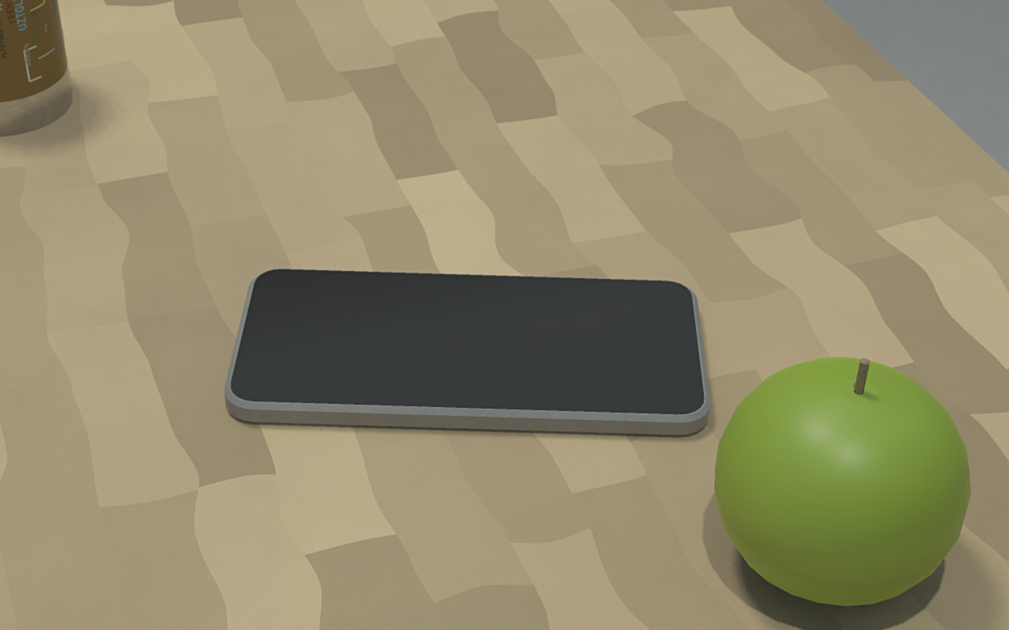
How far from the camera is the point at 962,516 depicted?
0.422 meters

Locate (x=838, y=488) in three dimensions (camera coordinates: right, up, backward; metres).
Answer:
(0.083, -0.043, -0.406)

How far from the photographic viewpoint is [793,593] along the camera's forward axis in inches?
16.91

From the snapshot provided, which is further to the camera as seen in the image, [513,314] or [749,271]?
[749,271]

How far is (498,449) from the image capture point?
491 mm

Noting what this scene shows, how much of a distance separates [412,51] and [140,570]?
1.005 ft

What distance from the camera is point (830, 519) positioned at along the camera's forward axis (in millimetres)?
407

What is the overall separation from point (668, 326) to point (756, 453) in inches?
4.48

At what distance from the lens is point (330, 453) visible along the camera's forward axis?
19.20 inches

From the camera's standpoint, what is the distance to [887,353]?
53.2 cm

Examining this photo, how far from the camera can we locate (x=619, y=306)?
535mm

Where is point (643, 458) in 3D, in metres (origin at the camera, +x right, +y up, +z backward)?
(0.042, -0.043, -0.489)

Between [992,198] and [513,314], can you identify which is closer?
[513,314]

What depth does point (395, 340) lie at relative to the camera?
0.518 metres

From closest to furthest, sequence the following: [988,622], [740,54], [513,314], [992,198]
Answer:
[988,622] → [513,314] → [992,198] → [740,54]

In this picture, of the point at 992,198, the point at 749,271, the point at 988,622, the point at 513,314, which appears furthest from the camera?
the point at 992,198

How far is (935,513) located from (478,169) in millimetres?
258

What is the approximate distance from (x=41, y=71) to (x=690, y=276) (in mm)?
259

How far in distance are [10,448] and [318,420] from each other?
0.300 feet

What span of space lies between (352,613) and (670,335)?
0.485 ft

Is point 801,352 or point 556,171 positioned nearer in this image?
point 801,352

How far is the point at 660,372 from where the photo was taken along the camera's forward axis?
0.508 metres

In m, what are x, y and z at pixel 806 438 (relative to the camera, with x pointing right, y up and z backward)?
(0.076, -0.031, -0.412)
